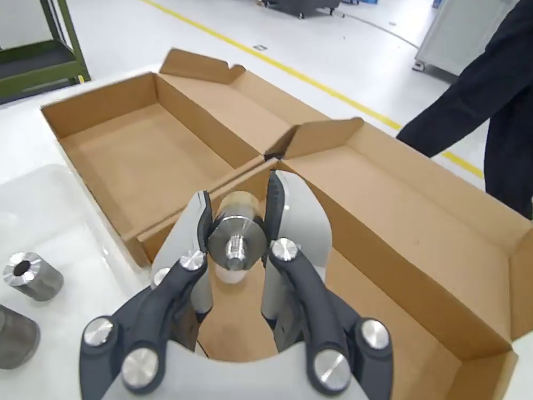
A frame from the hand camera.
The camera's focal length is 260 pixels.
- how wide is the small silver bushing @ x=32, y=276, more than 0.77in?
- Yes.
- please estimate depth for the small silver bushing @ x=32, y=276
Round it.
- Estimated at 25cm.
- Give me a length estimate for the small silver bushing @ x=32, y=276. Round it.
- It's about 6cm long.
